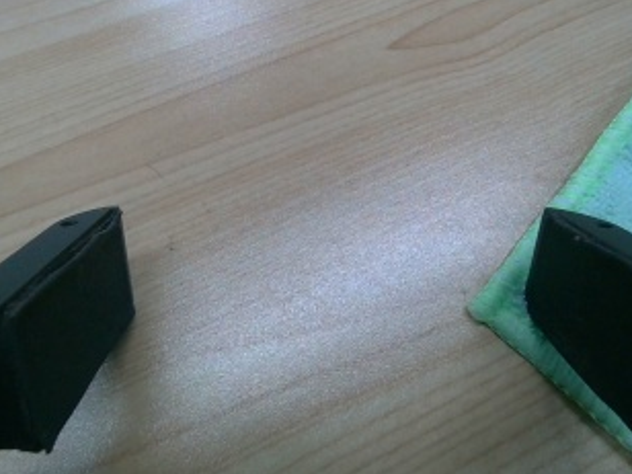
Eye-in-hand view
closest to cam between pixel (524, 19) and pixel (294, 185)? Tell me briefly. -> Should be pixel (294, 185).
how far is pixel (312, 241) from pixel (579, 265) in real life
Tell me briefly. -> They're about 5 cm apart.
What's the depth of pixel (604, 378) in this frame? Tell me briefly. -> About 7 cm from the camera.
